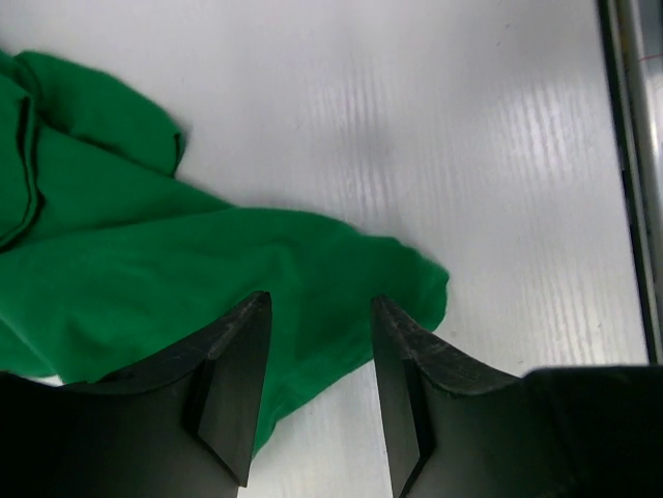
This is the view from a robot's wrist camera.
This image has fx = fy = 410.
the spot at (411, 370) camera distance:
78 millimetres
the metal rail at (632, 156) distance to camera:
168 millimetres
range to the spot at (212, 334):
100 millimetres
